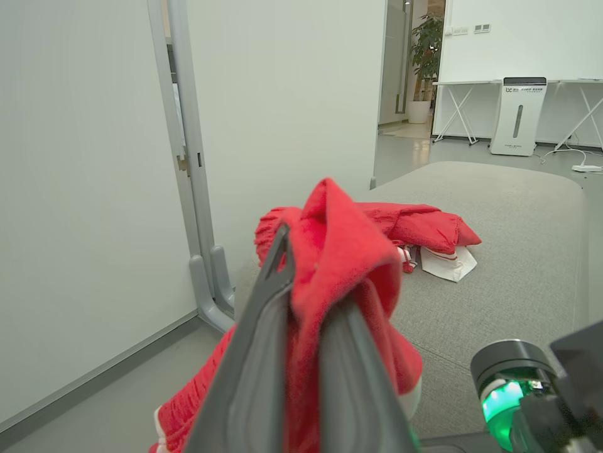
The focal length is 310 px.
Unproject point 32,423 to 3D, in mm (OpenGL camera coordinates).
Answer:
(-571, -420, -616)

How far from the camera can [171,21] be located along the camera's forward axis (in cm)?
61.0

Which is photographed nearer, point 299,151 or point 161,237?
point 161,237

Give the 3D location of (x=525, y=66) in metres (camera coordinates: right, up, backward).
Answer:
(2.134, 1.522, -2.871)

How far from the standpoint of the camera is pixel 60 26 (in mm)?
476

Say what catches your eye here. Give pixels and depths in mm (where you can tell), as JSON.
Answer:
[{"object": "cloth", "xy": [342, 246]}, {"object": "seat", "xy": [505, 207], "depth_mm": 733}]

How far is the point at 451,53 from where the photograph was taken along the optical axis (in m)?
3.313

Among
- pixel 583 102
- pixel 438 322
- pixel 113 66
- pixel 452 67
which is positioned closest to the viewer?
pixel 438 322

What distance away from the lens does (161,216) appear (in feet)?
2.315

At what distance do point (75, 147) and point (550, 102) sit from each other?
3792 millimetres

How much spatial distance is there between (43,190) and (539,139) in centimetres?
390.5

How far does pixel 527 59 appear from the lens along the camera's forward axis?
2837 millimetres

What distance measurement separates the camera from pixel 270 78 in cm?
85.5

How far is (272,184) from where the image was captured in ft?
3.172

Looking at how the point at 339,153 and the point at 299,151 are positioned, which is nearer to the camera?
the point at 299,151

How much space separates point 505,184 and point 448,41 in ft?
10.457

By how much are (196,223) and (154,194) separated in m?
0.137

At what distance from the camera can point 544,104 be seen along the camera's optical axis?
2924 mm
